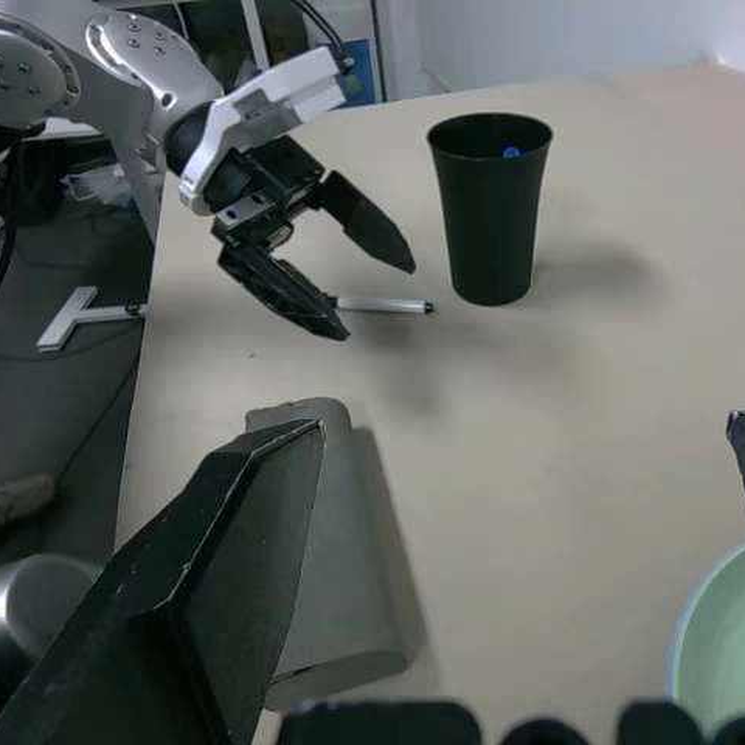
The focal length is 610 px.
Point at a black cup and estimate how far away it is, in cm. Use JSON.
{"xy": [492, 205], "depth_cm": 37.7}
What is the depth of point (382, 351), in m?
0.392
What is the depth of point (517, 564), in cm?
27.4
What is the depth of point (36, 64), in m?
0.295
